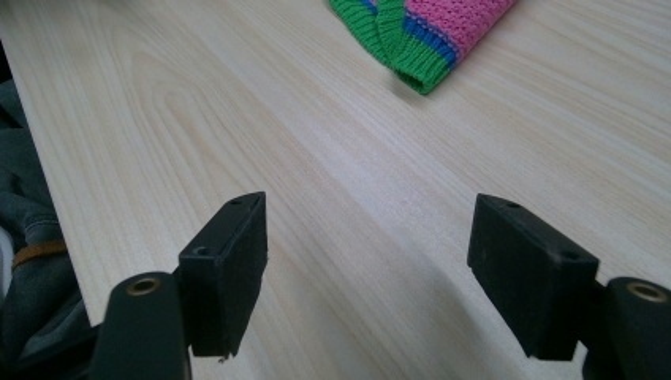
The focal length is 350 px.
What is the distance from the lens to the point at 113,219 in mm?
151

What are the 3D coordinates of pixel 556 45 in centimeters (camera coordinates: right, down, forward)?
(11.2, -7.3, 17.3)

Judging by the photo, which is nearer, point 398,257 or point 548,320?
point 548,320

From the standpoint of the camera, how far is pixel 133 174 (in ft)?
0.535

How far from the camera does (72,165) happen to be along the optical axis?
17.2 centimetres

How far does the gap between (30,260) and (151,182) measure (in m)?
0.160

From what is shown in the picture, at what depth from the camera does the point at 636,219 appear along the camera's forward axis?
12.2cm

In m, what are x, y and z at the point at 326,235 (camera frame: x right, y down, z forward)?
(-0.003, 0.018, 0.134)

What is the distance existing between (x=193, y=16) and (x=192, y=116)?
9.6cm

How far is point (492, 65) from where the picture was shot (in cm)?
17.1

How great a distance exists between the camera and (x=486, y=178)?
138 millimetres

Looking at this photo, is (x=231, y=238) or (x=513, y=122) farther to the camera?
(x=513, y=122)

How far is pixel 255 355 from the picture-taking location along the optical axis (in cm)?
11.5

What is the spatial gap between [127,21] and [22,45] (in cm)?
7.4

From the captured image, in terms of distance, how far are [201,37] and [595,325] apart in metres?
0.236

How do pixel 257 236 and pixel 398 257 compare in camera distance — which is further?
pixel 398 257

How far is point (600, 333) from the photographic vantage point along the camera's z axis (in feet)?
0.205
